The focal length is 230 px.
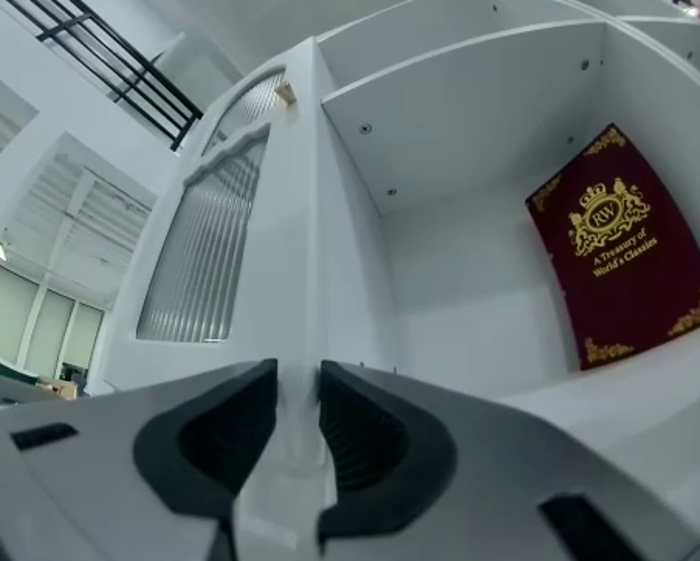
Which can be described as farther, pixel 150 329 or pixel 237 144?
pixel 237 144

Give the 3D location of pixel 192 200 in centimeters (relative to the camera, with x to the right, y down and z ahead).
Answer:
(-21.3, -10.7, 26.0)

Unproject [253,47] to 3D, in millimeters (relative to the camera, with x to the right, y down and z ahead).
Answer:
(-1470, -4011, 2603)

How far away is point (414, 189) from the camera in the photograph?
37.4 centimetres

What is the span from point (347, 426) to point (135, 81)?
2976mm

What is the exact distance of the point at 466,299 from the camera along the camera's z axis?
0.34 metres

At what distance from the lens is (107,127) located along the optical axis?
2.687ft

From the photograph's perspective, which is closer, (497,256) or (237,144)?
(237,144)

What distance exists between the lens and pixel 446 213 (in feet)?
1.27

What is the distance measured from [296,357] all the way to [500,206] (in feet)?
1.28

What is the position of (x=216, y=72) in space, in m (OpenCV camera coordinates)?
(-1.942, -3.231, 2.358)

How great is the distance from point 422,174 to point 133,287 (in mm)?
445

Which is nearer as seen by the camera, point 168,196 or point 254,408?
point 254,408

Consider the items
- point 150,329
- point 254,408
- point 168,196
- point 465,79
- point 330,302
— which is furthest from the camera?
point 168,196

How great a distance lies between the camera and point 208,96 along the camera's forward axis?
106.61 inches

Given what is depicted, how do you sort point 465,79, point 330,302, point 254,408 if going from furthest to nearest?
point 465,79 → point 330,302 → point 254,408

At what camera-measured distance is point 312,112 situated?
201 mm

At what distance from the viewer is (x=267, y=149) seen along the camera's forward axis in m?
0.20

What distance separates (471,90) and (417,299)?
0.29 metres

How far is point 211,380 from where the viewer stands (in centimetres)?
7.5

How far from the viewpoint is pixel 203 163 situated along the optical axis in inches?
10.49

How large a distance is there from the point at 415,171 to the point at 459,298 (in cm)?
19.8

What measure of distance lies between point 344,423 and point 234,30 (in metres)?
4.93
